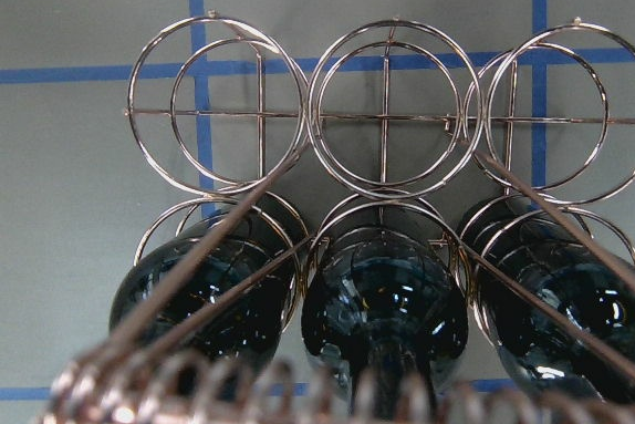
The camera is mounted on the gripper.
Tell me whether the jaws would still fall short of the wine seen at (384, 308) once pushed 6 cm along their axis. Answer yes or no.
No.
